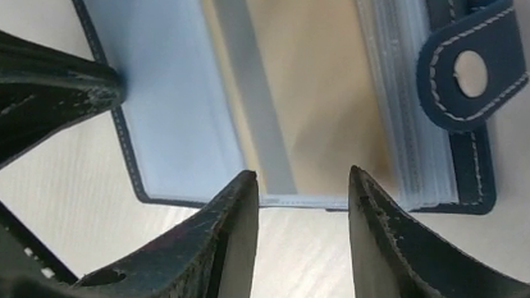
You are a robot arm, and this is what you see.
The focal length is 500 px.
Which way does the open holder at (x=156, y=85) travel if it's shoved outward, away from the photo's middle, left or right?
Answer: left
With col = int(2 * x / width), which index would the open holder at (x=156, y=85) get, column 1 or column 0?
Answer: column 0
